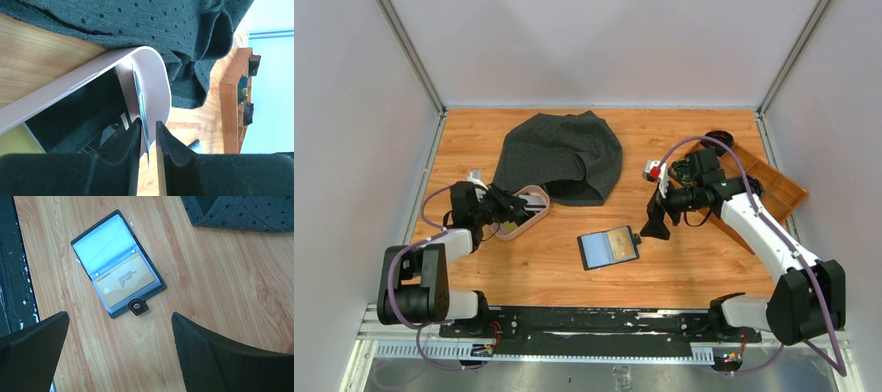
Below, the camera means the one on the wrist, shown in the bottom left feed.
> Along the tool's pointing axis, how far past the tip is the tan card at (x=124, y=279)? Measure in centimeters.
around 11 cm
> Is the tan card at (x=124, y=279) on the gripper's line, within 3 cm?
no
